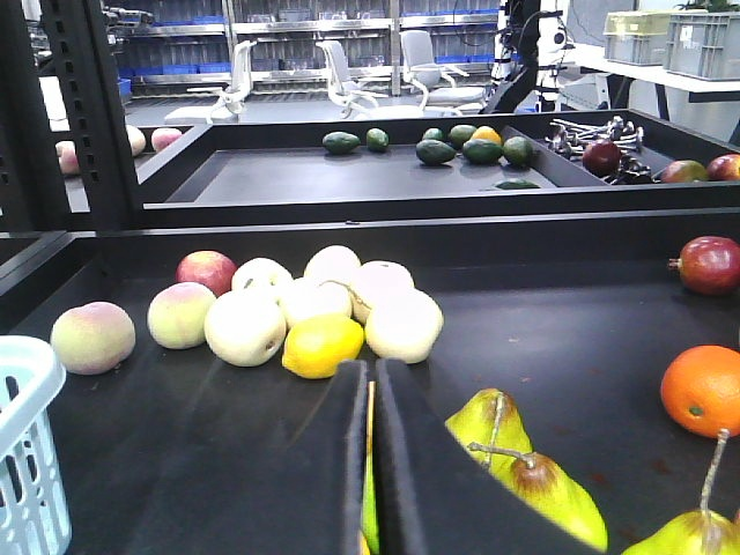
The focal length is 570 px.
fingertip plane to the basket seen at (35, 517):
184 mm
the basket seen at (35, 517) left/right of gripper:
left
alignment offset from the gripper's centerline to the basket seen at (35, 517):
left by 209 mm and down by 213 mm
